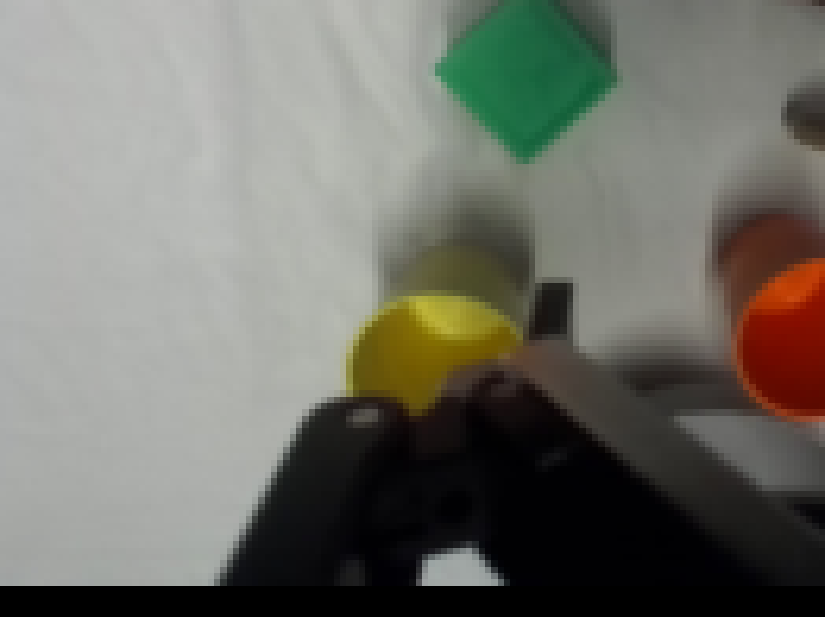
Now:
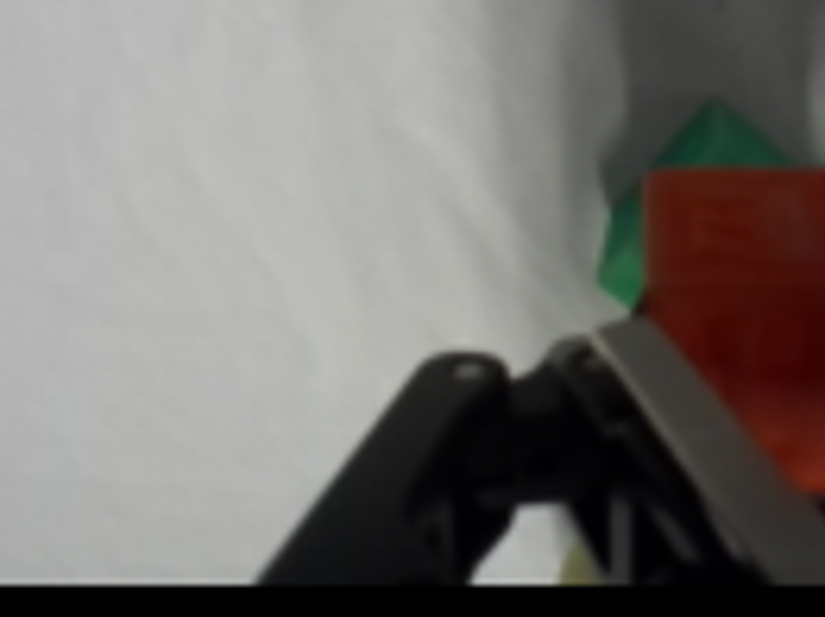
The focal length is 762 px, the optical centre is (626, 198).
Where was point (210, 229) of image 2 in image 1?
[124, 25]
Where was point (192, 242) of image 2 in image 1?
[105, 34]
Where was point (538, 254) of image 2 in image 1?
[393, 78]
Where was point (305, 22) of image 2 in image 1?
out of view
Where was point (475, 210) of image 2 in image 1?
[348, 36]
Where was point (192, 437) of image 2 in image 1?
[75, 208]
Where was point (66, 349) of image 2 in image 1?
out of view
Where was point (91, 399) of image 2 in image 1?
out of view
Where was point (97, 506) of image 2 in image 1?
out of view
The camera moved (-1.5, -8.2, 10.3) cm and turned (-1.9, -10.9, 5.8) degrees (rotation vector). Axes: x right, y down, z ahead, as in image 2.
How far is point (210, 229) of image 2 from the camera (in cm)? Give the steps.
In image 1: (124, 25)
Lens distortion: small
Without the rotation = (124, 25) rotated by (1.9, 10.9, -5.8) degrees = (294, 57)
Disparity in y = 57 − 229 = -172 px
Pixels from centre = 57 − 198 = -141 px
Depth = (focal length × move down − pixels from centre × move ahead) / disparity = (762 × (-8.2) − (-141) × 10.3) / (-172) = (-6248.4 − (-1452.3)) / (-172) = -4796.1 / (-172) = 27.9 cm
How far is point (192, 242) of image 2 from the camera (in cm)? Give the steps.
In image 1: (105, 34)
Lens distortion: small
Without the rotation = (105, 34) rotated by (1.9, 10.9, -5.8) degrees = (280, 67)
Disparity in y = 67 − 242 = -175 px
Pixels from centre = 67 − 198 = -131 px
Depth = (focal length × move down − pixels from centre × move ahead) / disparity = (762 × (-8.2) − (-131) × 10.3) / (-175) = (-6248.4 − (-1349.3)) / (-175) = -4899.1 / (-175) = 28.0 cm
